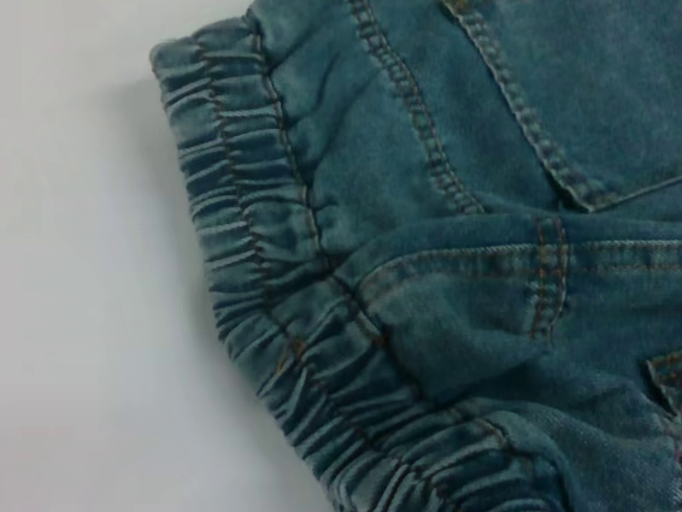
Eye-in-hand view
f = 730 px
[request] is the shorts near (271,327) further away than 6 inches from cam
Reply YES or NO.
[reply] YES
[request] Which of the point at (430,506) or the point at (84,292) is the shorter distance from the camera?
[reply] point at (430,506)
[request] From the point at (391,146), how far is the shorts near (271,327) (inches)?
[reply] 3.5
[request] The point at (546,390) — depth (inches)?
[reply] 9.8
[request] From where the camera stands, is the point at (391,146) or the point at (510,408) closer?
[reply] point at (510,408)
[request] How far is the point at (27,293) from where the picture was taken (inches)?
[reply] 10.5
